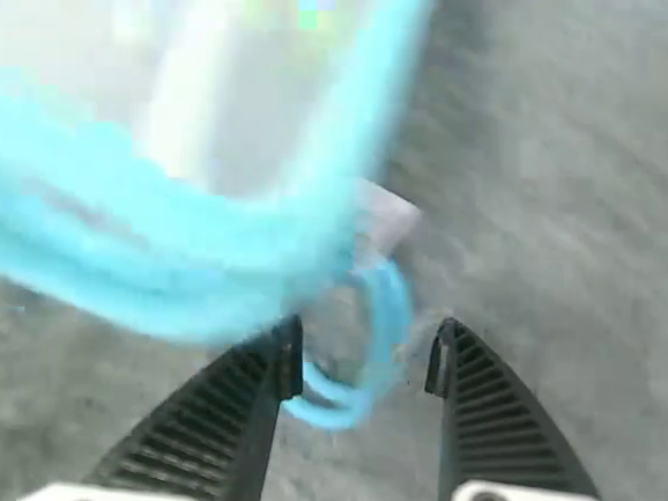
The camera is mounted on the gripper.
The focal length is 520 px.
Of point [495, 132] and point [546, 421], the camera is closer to point [546, 421].
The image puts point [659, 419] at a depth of 17 cm.
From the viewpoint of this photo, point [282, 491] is 17 cm away.
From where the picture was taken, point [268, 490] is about 17 cm away.
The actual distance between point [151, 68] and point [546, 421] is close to 17 cm.
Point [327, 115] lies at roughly 18 cm from the camera.
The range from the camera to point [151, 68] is 19 cm.
